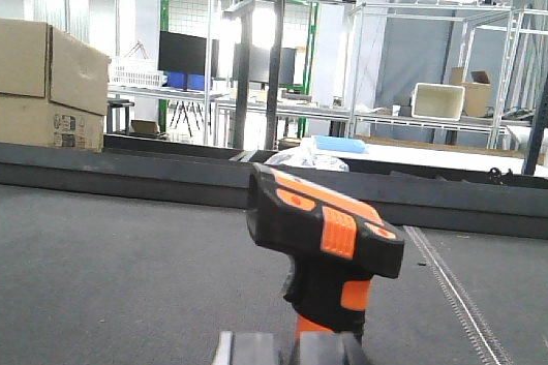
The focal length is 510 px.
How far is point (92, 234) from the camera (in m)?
0.737
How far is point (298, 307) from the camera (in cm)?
32.4
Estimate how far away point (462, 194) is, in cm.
90.5
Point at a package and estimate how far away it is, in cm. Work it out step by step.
Location: (30, 83)
Edges: (24, 144), (34, 21)
Apparent size = √((34 − 24)² + (144 − 21)²) = 123 px
True size ≈ 22.0 cm
Depth = focal length × true size / apparent size = 510 × 22.0 / 123 = 91.2 cm
